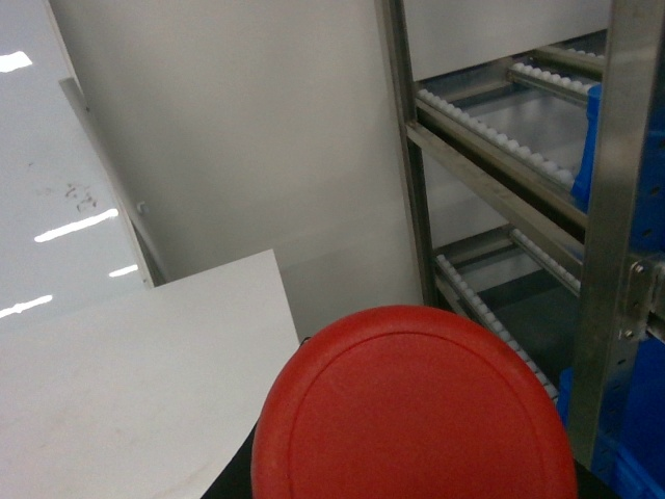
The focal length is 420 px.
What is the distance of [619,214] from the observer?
0.444 meters

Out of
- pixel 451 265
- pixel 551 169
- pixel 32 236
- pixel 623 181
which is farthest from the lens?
pixel 451 265

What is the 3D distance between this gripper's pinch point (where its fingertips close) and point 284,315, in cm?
57.2

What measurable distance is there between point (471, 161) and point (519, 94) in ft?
1.758

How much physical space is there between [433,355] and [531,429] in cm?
2.1

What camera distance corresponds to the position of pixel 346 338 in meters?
0.071

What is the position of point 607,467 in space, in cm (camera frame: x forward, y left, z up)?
(66.9, -43.5, -33.6)

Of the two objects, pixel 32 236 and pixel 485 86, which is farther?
pixel 485 86

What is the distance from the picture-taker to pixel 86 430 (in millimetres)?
547

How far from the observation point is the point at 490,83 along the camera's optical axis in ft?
3.832

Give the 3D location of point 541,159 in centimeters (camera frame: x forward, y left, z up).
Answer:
(73.2, -35.8, 17.7)

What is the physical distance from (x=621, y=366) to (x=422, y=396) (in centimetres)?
61.4

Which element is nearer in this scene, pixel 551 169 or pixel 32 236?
pixel 551 169

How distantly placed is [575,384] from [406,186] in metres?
0.611

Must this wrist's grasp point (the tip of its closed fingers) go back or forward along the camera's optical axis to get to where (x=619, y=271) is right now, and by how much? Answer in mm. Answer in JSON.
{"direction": "forward", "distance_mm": 370}

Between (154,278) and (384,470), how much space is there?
87.5 centimetres

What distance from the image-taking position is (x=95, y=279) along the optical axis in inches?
32.91

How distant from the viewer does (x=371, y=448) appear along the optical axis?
0.222 ft

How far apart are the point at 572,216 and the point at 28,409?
2.743 feet

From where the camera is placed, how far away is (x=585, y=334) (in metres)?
0.555

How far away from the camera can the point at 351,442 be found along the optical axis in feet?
0.224

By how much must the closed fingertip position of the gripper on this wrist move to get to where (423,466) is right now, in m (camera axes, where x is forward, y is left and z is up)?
(-0.035, -0.005, -0.010)

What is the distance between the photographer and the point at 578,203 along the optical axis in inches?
23.72

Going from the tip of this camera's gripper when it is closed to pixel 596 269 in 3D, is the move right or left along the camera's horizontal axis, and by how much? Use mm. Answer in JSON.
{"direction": "right", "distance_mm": 302}

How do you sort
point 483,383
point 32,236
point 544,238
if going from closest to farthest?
point 483,383
point 544,238
point 32,236

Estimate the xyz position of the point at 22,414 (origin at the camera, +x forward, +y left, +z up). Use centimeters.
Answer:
(60.3, 45.7, -22.4)

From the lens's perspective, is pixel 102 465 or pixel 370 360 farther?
pixel 102 465
